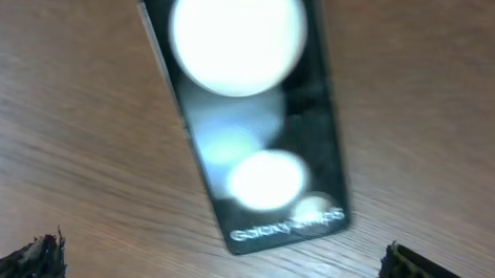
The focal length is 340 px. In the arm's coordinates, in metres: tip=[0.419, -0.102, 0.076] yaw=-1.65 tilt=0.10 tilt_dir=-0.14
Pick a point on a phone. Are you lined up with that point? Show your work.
Phone: pixel (244, 109)
Spot straight below the gripper: (226, 154)
Offset right in the image ≈ 0.008 m
Offset up in the image ≈ 0.023 m
Image right, in the arm's axes = (cos(yaw), sin(yaw)) = (cos(-1.65), sin(-1.65)) = (-0.079, -0.997)
Image up, in the arm's axes = (-sin(yaw), cos(yaw)) = (0.997, -0.079)
Move = offset right · image right + offset up · image up = 0.008 · (-0.079, -0.997) + 0.023 · (0.997, -0.079) = (0.022, -0.010) m
New position = tip + move = (0.419, -0.102) + (0.022, -0.010) = (0.441, -0.112) m
Distance to move = √(0.022² + (-0.010)²) = 0.024 m
Lined up (within 0.02 m)? 0.024 ≥ 0.02, so no
